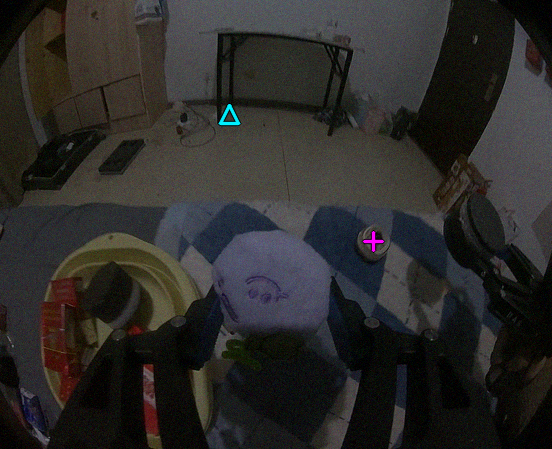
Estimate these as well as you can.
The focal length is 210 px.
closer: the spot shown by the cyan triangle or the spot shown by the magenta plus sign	the spot shown by the magenta plus sign
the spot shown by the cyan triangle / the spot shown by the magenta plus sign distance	1609 millimeters
